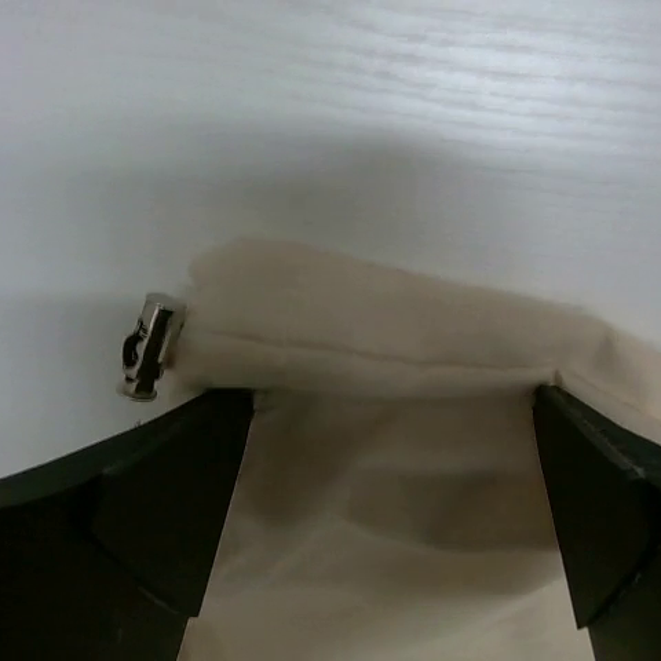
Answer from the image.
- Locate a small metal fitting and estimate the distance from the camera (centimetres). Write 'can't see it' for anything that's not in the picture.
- (x=150, y=346), 12.1 cm
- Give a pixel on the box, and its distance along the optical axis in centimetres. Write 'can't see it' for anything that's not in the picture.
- can't see it
